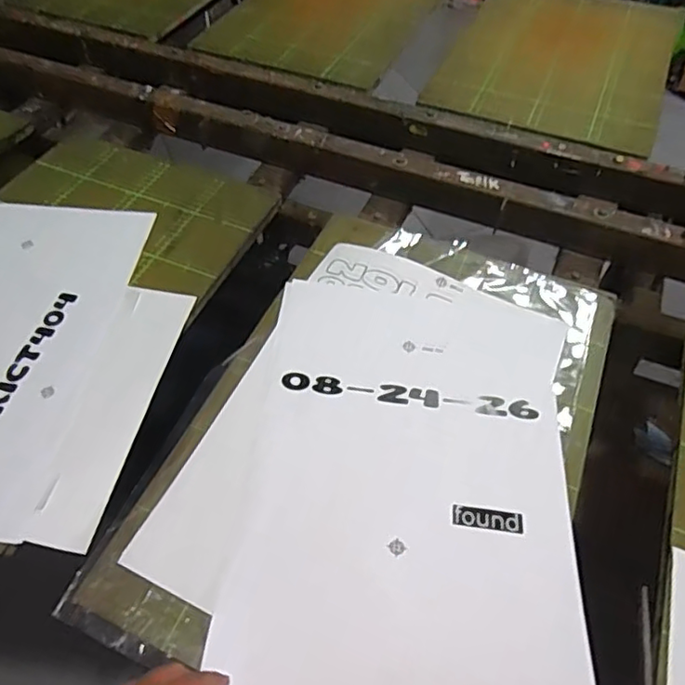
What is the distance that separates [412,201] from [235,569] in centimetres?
58.4

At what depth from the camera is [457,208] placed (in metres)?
0.871

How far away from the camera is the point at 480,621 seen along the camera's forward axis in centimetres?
54.2

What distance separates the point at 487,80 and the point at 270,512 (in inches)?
34.85

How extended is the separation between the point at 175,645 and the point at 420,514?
0.831ft

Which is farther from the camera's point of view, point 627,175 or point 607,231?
point 627,175

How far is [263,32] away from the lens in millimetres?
1181

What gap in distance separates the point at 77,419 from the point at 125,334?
12.2 centimetres

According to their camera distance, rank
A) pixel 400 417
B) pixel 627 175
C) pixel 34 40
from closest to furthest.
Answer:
pixel 400 417
pixel 627 175
pixel 34 40

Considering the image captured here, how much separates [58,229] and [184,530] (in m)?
0.487

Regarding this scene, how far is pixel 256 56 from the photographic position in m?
1.136

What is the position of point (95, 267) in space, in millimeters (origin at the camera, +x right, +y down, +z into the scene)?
(-332, -101, 786)

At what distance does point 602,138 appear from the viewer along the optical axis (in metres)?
1.011

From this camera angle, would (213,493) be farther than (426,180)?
No

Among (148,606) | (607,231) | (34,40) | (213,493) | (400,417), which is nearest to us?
(148,606)

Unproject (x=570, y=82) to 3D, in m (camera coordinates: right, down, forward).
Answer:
(0.410, -0.471, 1.101)

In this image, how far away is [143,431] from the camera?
0.642 meters

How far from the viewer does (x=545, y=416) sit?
669mm

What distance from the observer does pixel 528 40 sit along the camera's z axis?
1187 mm

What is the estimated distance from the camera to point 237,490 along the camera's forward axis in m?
0.596

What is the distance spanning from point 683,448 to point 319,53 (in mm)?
925

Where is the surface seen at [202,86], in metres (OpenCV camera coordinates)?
(-0.256, -0.465, 1.072)
